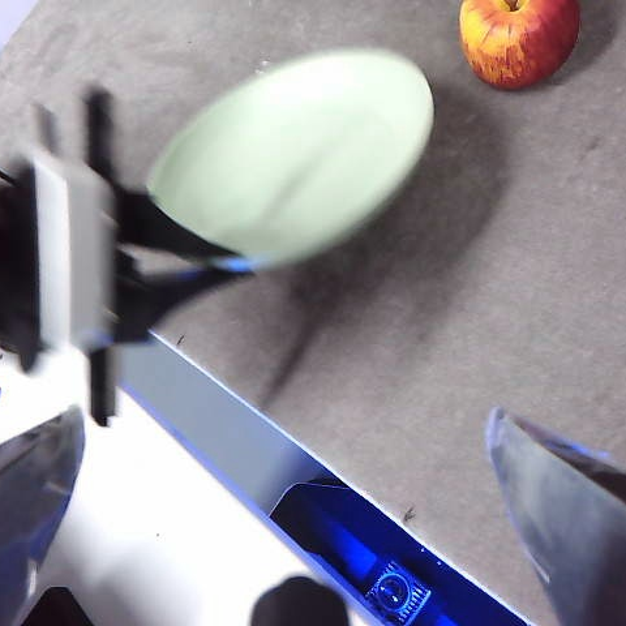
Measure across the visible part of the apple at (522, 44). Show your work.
Physical span ≈ 6.9 cm
Endpoints: (461, 44), (574, 44)
Apparent span = 574 - 461 = 113 px
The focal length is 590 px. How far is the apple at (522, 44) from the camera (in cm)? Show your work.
Depth = focal length · physical span / apparent span = 590 · 6.9 / 113 = 36.0 cm
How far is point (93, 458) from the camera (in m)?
0.45
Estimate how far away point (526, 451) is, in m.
0.11
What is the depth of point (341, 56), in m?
0.43
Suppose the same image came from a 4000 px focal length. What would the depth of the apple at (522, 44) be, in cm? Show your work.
Depth = focal length · physical span / apparent span = 4000 · 6.9 / 113 = 244.2 cm
